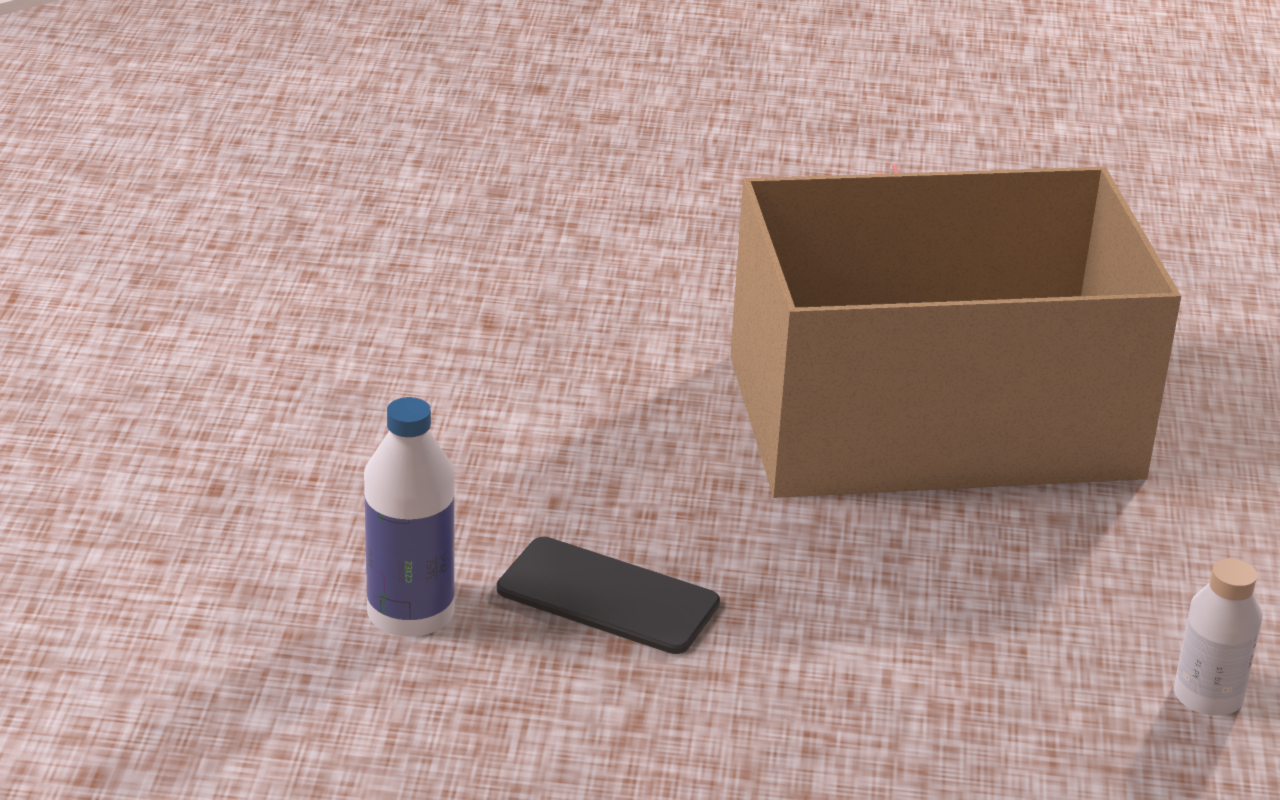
The image puts pixel column 922, row 300 at a depth of 2.15 m.
distance from the bottle @ column 409, row 525 to the phone @ column 609, row 594 is roughly 0.17 m
The depth of pixel column 159, row 337 is 2.15 m.
The bottle @ column 409, row 525 appears at a camera distance of 1.79 m.
Going straight from pixel column 362, row 428 to pixel column 159, row 337 covers 0.22 m.
Measured in 3D, the distance from pixel column 45, row 762 to pixel column 667, row 335 is 0.69 m.
